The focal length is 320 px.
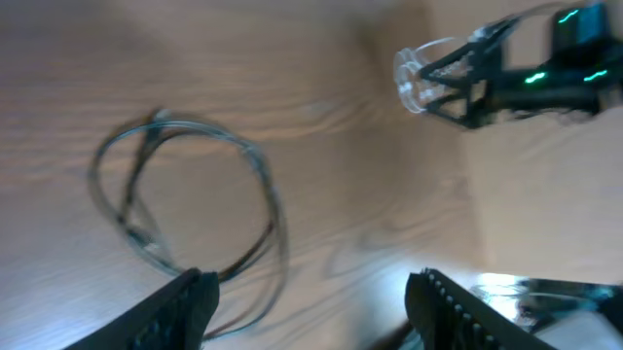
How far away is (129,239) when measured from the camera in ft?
1.05

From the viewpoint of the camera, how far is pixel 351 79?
58.8 centimetres

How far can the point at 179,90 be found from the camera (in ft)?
1.23

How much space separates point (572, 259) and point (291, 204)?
2.329 ft

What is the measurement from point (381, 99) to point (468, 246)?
46.0cm

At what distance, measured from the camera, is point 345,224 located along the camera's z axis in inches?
20.76

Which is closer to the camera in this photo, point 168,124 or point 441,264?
point 168,124

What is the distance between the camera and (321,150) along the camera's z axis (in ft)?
1.68

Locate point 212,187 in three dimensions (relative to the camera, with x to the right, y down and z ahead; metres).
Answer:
(-0.123, 0.014, 0.386)

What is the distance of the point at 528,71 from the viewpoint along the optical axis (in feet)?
1.29

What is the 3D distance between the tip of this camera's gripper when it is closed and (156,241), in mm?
296

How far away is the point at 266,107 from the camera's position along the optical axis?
45.3 cm

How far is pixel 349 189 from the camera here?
0.55 meters

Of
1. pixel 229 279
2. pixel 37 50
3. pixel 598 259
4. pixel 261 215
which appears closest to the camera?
pixel 37 50

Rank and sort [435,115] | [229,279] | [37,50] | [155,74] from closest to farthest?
1. [37,50]
2. [155,74]
3. [229,279]
4. [435,115]

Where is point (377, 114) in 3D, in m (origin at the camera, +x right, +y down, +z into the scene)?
(0.125, -0.121, 0.627)

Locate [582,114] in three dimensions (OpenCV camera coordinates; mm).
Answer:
(329, -75, 383)

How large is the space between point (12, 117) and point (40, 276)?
0.465 ft

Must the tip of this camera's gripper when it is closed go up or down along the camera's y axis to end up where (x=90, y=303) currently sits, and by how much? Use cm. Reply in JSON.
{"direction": "down", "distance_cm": 8.7}

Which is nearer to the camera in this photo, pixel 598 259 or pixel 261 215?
pixel 261 215

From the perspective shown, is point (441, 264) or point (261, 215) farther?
point (441, 264)

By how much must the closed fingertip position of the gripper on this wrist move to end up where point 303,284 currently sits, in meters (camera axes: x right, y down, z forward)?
(-0.014, 0.124, 0.361)

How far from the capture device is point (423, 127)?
0.74 m

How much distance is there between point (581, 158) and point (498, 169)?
0.553ft

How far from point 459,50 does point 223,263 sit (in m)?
0.40

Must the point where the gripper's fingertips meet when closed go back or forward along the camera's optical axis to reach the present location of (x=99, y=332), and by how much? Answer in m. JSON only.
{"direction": "back", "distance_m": 0.036}

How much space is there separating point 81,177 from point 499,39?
20.62 inches
